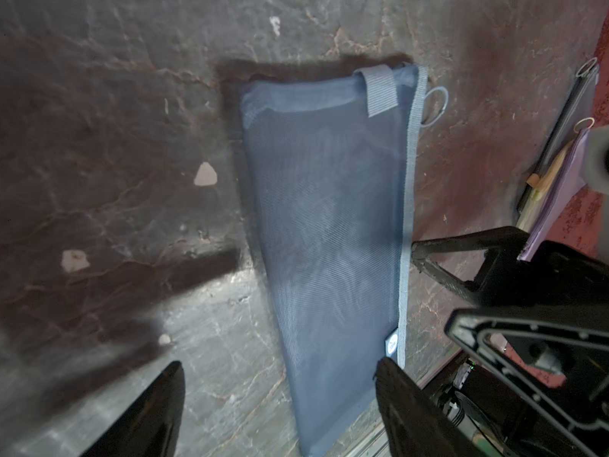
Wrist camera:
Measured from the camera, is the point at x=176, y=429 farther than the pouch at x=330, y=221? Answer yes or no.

no

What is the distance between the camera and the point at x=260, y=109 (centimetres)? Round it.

I'd say 10 cm.

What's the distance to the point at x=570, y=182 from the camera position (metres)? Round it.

Depth: 0.46 m.

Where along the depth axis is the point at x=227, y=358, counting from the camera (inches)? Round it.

That's 5 in.

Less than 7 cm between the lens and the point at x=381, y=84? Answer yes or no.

no

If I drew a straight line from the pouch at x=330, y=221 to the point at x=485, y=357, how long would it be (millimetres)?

It comes to 98 mm.

